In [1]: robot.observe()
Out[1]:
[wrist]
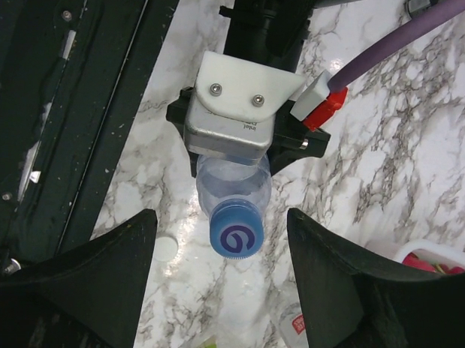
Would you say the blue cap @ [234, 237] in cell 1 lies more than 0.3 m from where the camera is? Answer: nope
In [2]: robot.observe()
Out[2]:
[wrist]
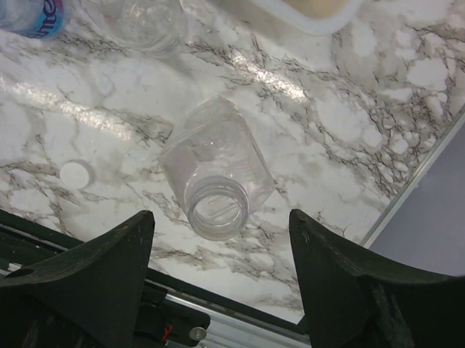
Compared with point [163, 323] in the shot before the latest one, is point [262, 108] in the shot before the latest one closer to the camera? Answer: yep
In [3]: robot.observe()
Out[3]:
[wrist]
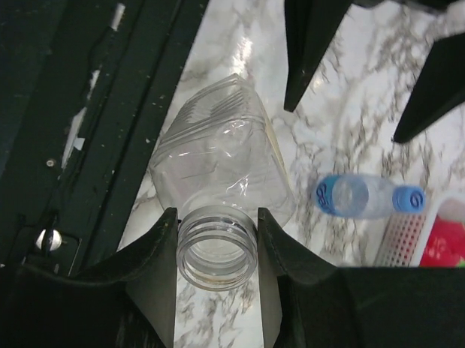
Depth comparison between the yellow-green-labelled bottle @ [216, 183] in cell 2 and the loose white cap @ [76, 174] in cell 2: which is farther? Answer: loose white cap
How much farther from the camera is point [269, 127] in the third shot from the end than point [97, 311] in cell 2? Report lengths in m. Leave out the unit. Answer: 0.052
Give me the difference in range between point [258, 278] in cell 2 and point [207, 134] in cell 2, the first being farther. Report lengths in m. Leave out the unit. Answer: 0.254
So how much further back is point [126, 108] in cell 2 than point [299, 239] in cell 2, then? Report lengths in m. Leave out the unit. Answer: 0.252
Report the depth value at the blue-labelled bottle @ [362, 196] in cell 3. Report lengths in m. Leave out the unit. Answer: 0.370
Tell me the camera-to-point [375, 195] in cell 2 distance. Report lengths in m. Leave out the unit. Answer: 0.436
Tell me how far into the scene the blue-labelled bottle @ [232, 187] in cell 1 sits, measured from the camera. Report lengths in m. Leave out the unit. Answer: 0.191
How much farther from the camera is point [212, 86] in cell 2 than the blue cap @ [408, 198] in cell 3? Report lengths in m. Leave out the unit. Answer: 0.051
